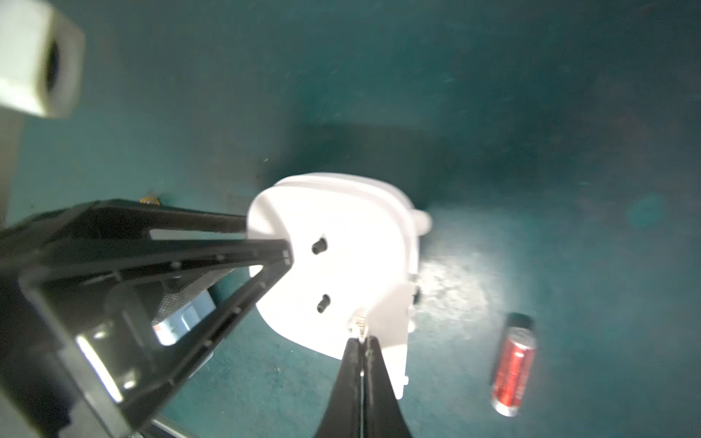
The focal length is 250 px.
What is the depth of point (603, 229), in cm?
11.4
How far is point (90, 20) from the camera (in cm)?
18.9
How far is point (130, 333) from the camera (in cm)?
8.6
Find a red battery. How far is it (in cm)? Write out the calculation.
Pixel: (514, 364)
Edge pixels: (502, 413), (524, 328)
Apparent size = sqrt((524 - 502)^2 + (413 - 328)^2) = 88 px
Actual size: about 5.1 cm
Distance = focal length * actual size / apparent size = 250 * 5.1 / 88 = 14.5 cm
